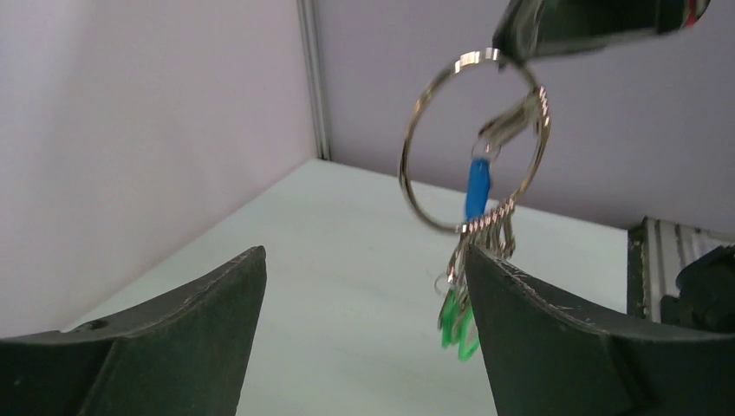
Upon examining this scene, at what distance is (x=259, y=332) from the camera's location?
1.693 feet

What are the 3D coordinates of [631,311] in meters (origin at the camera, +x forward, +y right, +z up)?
(0.520, 0.368, -0.145)

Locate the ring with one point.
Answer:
(472,143)

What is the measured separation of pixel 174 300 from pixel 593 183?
0.775m

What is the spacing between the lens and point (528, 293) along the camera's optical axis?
9.5 cm

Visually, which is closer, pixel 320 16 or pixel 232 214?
pixel 232 214

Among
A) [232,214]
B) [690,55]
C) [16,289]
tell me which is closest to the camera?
[16,289]

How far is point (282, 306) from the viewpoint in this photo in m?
0.554

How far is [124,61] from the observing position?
529 mm

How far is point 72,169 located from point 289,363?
396mm

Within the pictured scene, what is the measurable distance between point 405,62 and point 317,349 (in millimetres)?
583

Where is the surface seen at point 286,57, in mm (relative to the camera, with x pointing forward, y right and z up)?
(804, -181, 327)

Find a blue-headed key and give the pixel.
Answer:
(477, 188)

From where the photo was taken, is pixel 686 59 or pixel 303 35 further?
pixel 303 35

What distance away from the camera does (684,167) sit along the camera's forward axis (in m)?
0.616

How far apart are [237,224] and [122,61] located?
12.90 inches

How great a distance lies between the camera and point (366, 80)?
842 millimetres

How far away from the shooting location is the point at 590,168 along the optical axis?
69.2 cm

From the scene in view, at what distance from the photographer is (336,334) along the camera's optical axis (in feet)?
1.670
